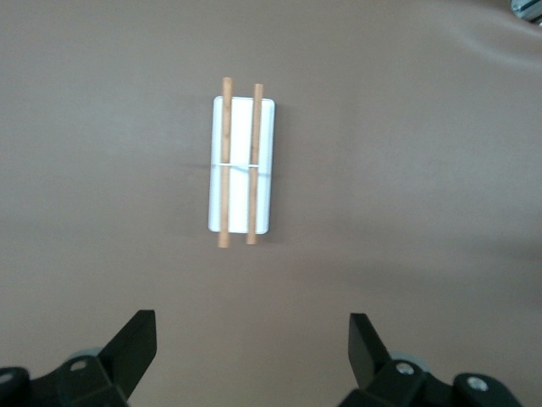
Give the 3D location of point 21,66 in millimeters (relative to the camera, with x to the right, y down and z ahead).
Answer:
(-437, -244, 566)

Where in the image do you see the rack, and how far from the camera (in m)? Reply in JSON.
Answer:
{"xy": [241, 166], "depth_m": 0.487}

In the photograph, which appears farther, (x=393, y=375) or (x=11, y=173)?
(x=11, y=173)

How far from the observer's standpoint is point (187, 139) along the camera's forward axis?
588 mm

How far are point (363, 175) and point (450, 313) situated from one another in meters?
0.318

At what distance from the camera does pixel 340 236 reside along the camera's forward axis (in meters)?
0.612

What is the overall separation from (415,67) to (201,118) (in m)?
0.396

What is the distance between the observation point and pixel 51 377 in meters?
0.105

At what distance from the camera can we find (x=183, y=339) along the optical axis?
24.43 inches

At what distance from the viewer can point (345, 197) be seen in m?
0.605

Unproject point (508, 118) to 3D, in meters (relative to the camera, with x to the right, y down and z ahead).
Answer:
(0.433, -0.164, 0.600)

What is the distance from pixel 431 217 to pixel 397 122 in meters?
0.188

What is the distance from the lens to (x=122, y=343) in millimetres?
122

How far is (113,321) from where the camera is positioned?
0.613 metres

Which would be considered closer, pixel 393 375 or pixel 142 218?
pixel 393 375

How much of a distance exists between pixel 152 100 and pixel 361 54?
38.0 centimetres

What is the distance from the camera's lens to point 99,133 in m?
0.581
